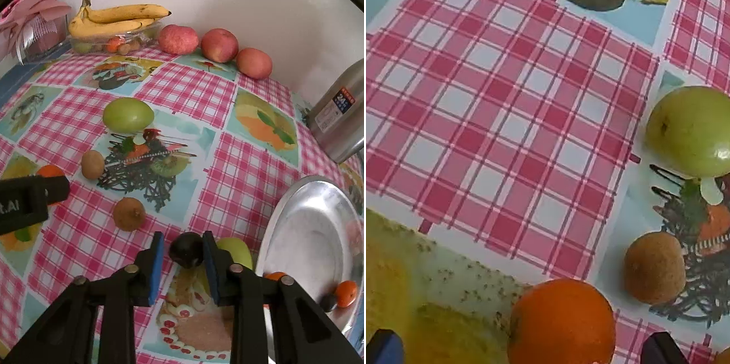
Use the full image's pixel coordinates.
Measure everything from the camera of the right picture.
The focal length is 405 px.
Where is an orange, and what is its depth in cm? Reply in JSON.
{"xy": [560, 337], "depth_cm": 11.1}
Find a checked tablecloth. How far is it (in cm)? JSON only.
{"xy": [485, 80], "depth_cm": 16.0}
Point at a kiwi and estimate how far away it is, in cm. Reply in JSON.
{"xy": [654, 266], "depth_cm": 13.5}
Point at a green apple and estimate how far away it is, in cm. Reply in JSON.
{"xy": [699, 129], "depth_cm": 14.0}
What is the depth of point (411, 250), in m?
0.138
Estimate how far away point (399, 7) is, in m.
0.160
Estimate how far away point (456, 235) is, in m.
0.143
